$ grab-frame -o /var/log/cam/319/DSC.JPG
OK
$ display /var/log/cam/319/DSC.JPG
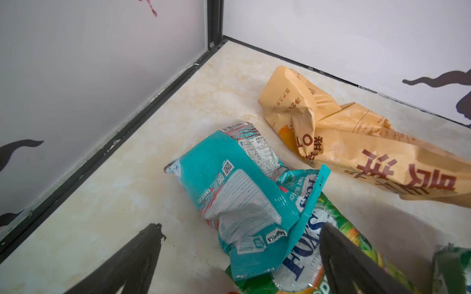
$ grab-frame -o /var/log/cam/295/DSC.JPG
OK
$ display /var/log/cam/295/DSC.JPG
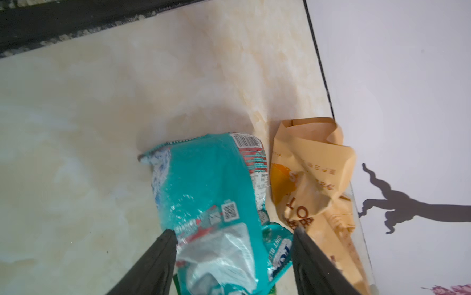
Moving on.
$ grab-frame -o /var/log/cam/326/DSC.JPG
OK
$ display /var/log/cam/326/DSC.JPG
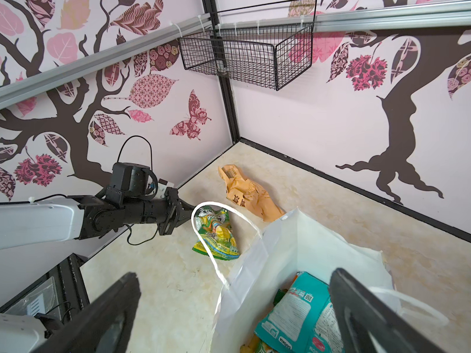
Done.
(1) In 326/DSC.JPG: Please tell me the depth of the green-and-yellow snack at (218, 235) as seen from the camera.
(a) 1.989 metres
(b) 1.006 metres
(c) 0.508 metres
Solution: (c) 0.508 metres
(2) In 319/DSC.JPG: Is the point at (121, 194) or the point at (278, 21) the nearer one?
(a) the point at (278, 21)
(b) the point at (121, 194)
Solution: (b) the point at (121, 194)
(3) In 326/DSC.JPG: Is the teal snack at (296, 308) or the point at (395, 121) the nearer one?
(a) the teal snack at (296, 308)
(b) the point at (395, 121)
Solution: (a) the teal snack at (296, 308)
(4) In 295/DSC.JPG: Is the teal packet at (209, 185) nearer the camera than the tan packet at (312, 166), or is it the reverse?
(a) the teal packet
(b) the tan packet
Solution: (a) the teal packet
